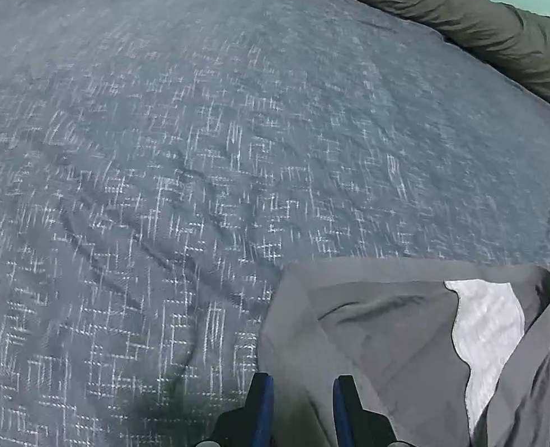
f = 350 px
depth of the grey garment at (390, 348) 19.6 cm
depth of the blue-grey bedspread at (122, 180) 20.2 cm
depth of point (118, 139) 22.2 cm
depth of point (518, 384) 20.5 cm
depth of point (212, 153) 23.8 cm
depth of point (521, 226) 33.2 cm
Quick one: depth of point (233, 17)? 39.2 cm
